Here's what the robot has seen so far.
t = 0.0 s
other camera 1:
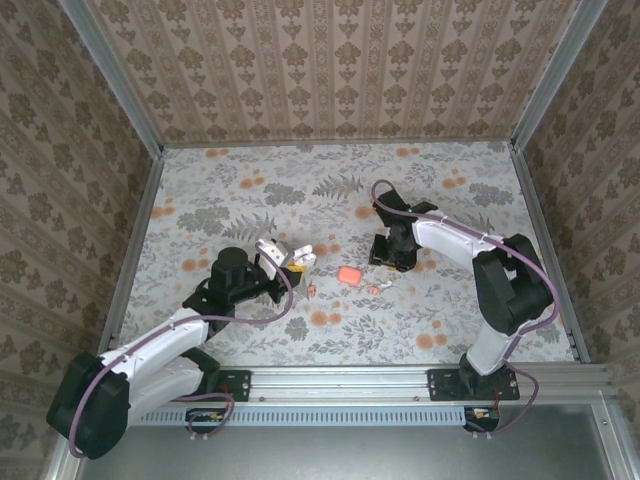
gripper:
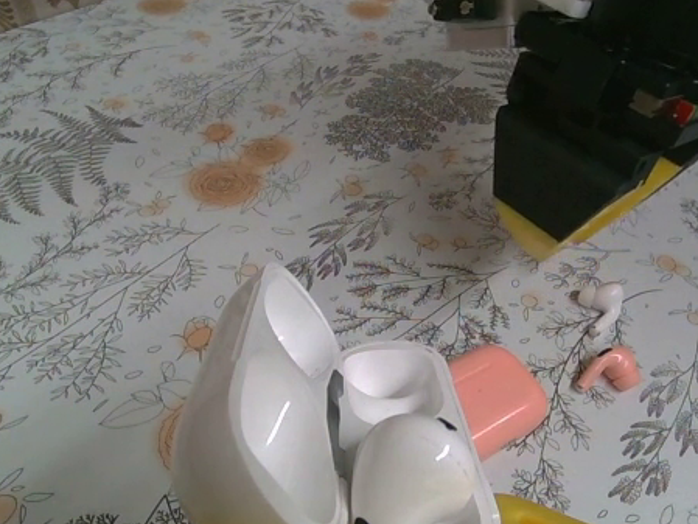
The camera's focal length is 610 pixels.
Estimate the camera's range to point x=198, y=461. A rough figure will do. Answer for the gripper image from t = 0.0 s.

67 mm.

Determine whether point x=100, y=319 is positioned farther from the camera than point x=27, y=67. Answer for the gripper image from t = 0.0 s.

No.

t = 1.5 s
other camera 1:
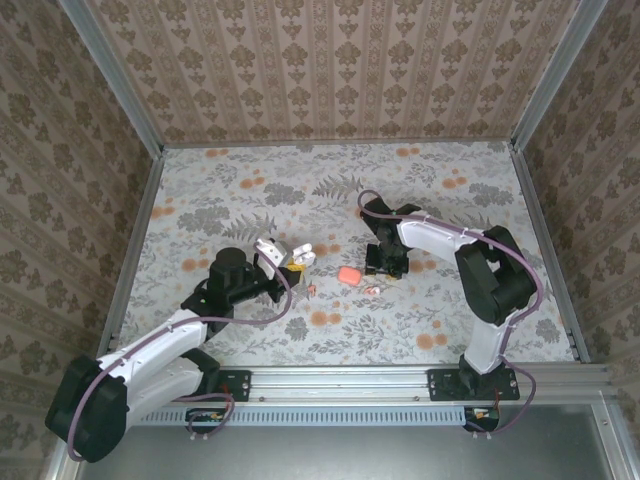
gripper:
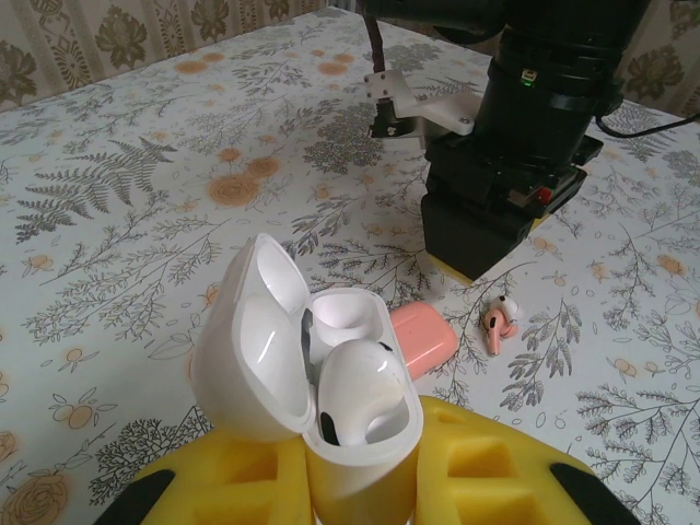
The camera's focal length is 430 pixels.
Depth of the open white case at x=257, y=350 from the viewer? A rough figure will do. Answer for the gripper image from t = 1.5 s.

67 mm.

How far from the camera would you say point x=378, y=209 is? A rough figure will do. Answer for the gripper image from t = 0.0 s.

366 mm.

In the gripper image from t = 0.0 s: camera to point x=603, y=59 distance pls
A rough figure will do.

199 mm.

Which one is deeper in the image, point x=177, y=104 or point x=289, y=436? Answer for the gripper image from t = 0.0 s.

Point x=177, y=104.

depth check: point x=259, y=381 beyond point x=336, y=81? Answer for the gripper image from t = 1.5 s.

No.

